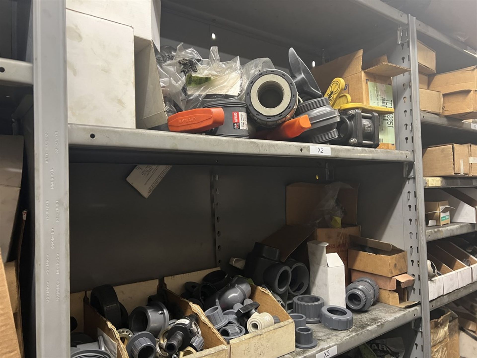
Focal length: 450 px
The box of pvc fittings at (366, 86) and the orange plastic piece at (196, 120) are 25.9 inches apart.
Comparing the orange plastic piece at (196, 120) with the white label tag at (147, 177), the object at greater depth is the white label tag.
The distance of the white label tag at (147, 177) from the plastic bag of fittings at (203, 77) is about 14.2 inches.
When the box of pvc fittings at (366, 86) and the plastic bag of fittings at (203, 77) are compared by camera distance, the farther is the box of pvc fittings.
Between the spot at pixel (417, 275) and the spot at pixel (389, 229), the distance is 6.7 inches.
A straight line from the spot at pixel (164, 143) to the spot at pixel (51, 81) would be 9.4 inches long.
